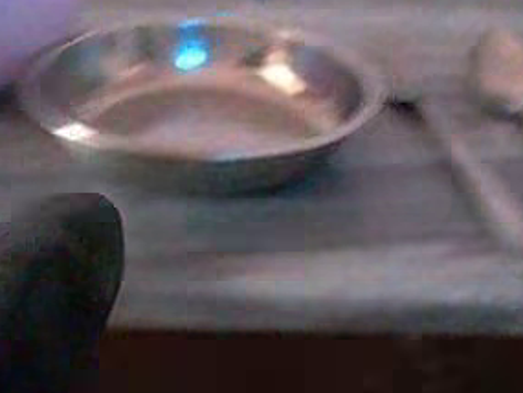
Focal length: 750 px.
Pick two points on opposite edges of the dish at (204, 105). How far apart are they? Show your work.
Actual span ≈ 14.0 cm
Endpoints: (21, 105), (380, 105)
Apparent span = 380 − 21 = 359 px
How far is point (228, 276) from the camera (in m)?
0.252
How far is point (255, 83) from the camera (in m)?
0.354
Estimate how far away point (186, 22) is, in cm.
35.1
